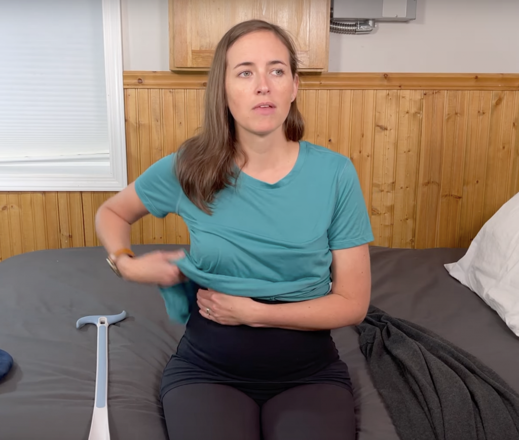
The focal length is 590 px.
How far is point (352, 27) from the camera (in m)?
2.60
